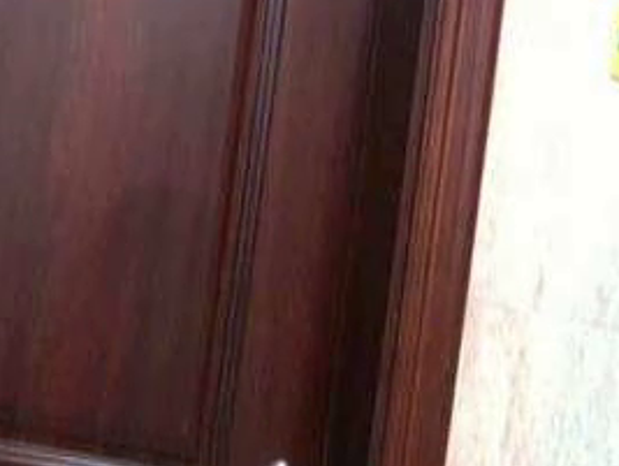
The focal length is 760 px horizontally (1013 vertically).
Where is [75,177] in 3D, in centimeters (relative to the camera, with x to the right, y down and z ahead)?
(-24.6, -4.6, 78.2)

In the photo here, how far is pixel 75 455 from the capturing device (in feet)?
2.487

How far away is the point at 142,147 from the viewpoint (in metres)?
0.813

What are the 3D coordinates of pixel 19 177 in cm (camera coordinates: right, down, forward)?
(-29.9, -4.6, 75.9)

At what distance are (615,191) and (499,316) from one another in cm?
17.4

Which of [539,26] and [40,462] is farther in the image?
[539,26]

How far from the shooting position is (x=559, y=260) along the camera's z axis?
0.887 m

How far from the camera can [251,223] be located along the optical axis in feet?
2.802

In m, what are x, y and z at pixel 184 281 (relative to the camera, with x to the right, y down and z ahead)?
(-0.137, 0.039, 0.821)

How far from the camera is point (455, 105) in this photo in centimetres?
83.0

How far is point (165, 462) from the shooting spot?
2.616ft

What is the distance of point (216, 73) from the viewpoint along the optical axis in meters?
0.851

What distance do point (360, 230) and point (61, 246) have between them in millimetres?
322

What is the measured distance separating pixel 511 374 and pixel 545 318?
2.38 inches

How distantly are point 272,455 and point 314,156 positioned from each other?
25.5 centimetres

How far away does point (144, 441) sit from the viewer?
0.790 m

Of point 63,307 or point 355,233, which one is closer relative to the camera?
point 63,307

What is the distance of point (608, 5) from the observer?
93.4 centimetres

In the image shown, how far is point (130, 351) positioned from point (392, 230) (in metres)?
0.287

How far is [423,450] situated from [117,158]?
0.387 metres

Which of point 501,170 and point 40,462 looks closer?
point 40,462
